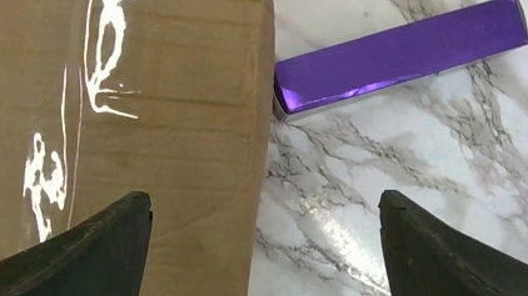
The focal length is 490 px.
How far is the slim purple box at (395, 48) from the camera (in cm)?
35.4
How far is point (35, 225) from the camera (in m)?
0.200
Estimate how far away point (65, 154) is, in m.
0.203
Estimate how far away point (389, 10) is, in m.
0.402
